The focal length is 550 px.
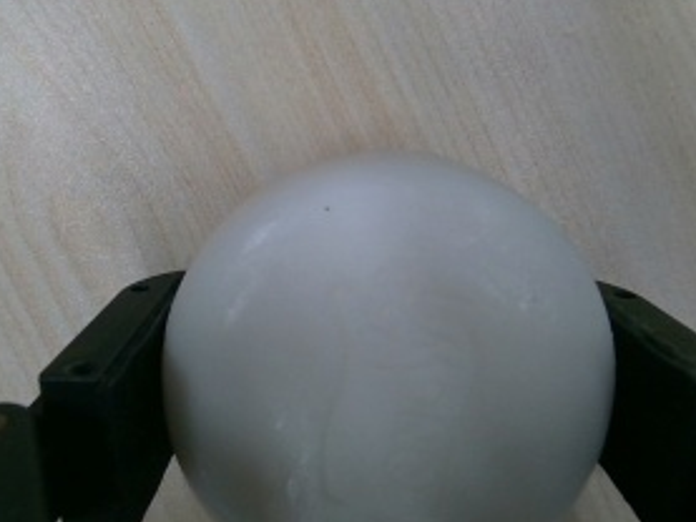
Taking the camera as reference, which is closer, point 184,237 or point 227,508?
point 227,508

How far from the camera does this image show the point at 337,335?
64mm

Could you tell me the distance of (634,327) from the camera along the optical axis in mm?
79

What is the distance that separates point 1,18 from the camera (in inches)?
3.81

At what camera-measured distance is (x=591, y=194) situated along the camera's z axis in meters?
0.108

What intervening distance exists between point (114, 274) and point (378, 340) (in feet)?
0.209

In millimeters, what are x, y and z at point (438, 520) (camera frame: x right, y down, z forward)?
(11, 31, 65)

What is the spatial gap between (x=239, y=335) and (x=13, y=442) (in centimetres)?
2.8

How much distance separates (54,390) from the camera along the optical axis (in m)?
0.063

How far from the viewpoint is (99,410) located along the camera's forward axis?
0.208 ft

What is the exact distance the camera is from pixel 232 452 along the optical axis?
0.066 m

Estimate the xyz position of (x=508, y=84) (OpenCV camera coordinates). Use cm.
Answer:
(3.0, -3.3, 10.4)

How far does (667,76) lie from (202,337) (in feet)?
0.322

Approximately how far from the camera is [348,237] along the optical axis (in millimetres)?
65

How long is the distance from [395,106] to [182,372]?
6.3cm

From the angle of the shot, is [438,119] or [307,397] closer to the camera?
[307,397]

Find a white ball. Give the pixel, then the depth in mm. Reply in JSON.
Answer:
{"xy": [388, 367], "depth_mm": 63}
